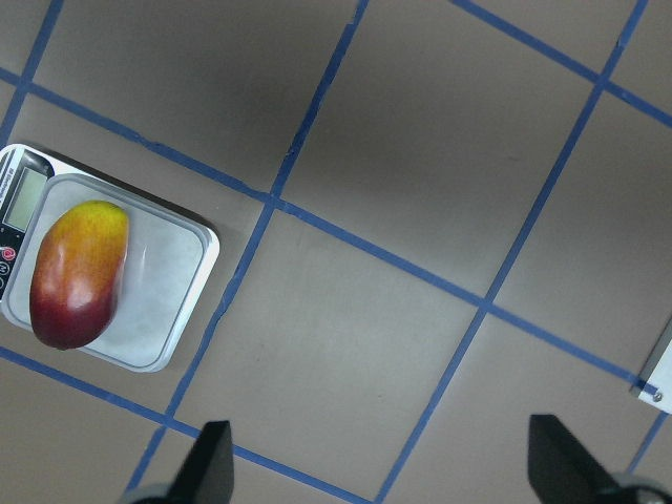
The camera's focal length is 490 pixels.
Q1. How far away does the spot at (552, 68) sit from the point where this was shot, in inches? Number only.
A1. 18.1

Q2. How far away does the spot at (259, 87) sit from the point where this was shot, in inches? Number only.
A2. 17.5

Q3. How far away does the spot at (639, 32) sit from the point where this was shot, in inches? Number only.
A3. 18.2

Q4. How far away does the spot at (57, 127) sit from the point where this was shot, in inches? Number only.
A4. 17.2

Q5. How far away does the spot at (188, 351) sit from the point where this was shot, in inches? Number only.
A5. 18.6

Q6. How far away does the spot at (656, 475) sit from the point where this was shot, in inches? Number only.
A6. 20.8

